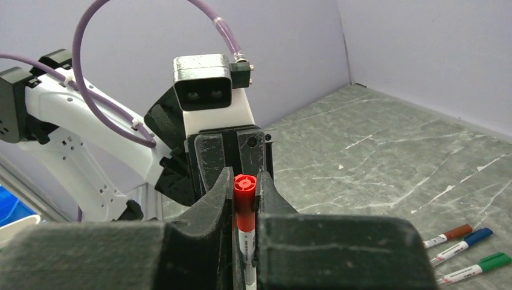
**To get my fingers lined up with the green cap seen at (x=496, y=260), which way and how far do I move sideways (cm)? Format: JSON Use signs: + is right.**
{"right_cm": 32.1}

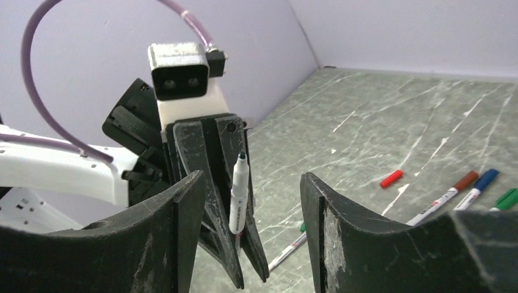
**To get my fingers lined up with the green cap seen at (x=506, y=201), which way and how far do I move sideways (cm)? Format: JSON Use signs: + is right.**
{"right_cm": 32.1}

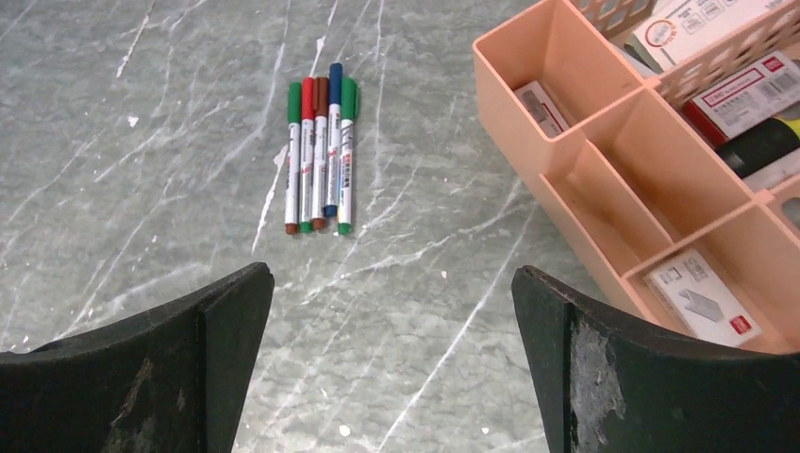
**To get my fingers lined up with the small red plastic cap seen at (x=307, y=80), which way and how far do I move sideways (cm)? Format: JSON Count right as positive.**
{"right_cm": -8.5}

